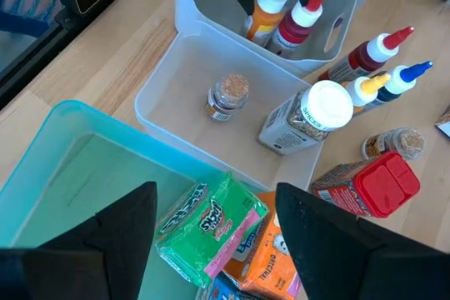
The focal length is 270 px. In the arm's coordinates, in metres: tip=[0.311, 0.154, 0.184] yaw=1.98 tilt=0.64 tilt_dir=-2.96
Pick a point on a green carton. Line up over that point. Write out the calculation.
Green carton: pixel (207, 221)
Going straight down, the gripper lands at: (184, 207)
Offset right in the image ~ 0.011 m
Offset up in the image ~ -0.010 m
Image right, in the arm's axes = (cos(yaw), sin(yaw)) = (cos(1.98), sin(1.98)) = (-0.398, 0.917)
Image up, in the arm's axes = (-sin(yaw), cos(yaw)) = (-0.917, -0.398)
Move = offset right * image right + offset up * image up = 0.011 * (-0.398, 0.917) + (-0.010) * (-0.917, -0.398) = (0.005, 0.014) m
New position = tip + move = (0.311, 0.154) + (0.005, 0.014) = (0.316, 0.168) m
Distance to move = sqrt(0.005**2 + 0.014**2) = 0.015 m
Already lined up (within 0.02 m)? 0.015 < 0.02, so yes
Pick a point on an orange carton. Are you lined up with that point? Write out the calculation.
Orange carton: pixel (267, 255)
Going straight down, the gripper lands at: (184, 207)
Offset right in the image ~ 0.051 m
Offset up in the image ~ -0.032 m
Image right, in the arm's axes = (cos(yaw), sin(yaw)) = (cos(1.98), sin(1.98)) = (-0.398, 0.917)
Image up, in the arm's axes = (-sin(yaw), cos(yaw)) = (-0.917, -0.398)
Move = offset right * image right + offset up * image up = 0.051 * (-0.398, 0.917) + (-0.032) * (-0.917, -0.398) = (0.009, 0.060) m
New position = tip + move = (0.311, 0.154) + (0.009, 0.060) = (0.320, 0.214) m
Distance to move = sqrt(0.009**2 + 0.060**2) = 0.061 m
Lined up (within 0.02 m)? 0.061 >= 0.02, so no
